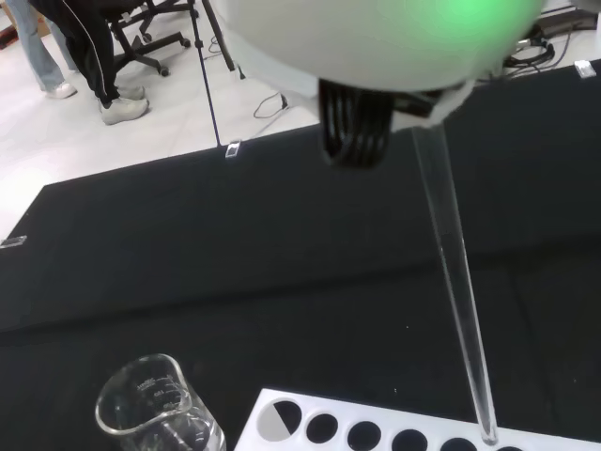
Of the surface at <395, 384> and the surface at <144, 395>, the surface at <395, 384> is lower.
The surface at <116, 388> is 9 cm above the work surface.
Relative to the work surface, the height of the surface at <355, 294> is 0 cm.
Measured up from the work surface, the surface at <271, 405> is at 9 cm.
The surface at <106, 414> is 9 cm above the work surface.
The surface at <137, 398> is 7 cm above the work surface.
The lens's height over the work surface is 41 cm.
